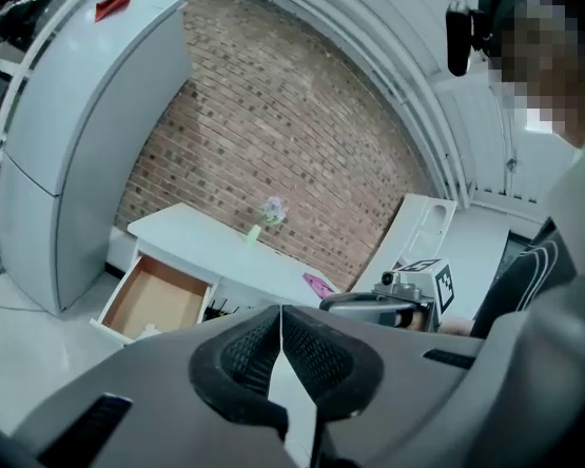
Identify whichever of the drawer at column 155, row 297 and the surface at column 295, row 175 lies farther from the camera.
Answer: The surface at column 295, row 175.
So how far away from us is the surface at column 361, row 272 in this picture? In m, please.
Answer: Approximately 1.761 meters.
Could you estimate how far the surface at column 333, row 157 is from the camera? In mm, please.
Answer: Approximately 1209 millimeters.
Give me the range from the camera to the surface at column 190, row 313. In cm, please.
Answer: Approximately 54.0 centimeters.
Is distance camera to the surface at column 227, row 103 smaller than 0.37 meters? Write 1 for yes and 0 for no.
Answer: 0
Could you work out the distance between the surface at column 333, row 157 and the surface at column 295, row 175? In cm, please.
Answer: Approximately 37.3 centimeters.
